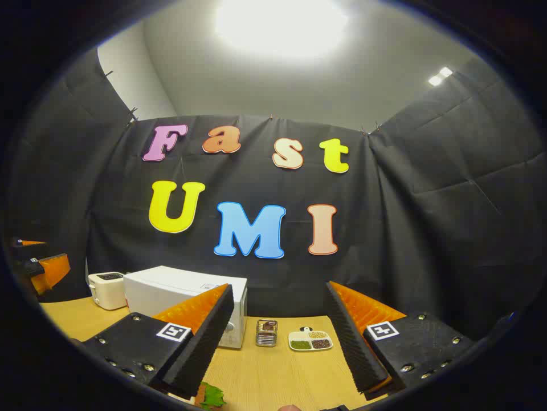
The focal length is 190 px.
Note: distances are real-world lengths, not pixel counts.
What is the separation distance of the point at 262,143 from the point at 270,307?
3.355 feet

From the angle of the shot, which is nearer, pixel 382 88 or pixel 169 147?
pixel 169 147

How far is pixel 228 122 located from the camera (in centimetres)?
106.5

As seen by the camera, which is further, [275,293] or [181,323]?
[275,293]

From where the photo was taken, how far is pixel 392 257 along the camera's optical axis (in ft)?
2.49

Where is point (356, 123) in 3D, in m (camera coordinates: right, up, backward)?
(1.192, 1.369, -2.217)

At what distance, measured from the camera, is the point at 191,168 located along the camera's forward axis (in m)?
0.94

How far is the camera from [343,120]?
220.7 centimetres

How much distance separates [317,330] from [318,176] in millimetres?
894

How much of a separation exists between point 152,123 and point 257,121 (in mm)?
781

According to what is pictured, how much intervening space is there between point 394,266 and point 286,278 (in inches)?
21.89

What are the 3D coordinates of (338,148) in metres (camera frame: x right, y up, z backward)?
(0.419, 0.418, -1.078)

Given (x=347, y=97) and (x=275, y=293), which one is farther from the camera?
(x=347, y=97)

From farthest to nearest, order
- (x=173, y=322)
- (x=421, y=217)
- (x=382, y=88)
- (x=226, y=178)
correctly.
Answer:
(x=382, y=88) > (x=226, y=178) > (x=421, y=217) > (x=173, y=322)

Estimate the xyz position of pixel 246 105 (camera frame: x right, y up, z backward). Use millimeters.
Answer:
(-385, 1570, -2167)

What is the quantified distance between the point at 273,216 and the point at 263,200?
103mm

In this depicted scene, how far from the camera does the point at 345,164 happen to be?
3.436ft

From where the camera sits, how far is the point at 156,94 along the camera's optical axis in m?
1.57

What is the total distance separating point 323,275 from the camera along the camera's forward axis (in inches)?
33.09

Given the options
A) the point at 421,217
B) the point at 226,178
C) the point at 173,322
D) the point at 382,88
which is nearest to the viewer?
the point at 173,322

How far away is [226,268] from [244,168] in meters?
0.60

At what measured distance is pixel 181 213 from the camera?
0.87m

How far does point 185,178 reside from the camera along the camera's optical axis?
3.031 ft
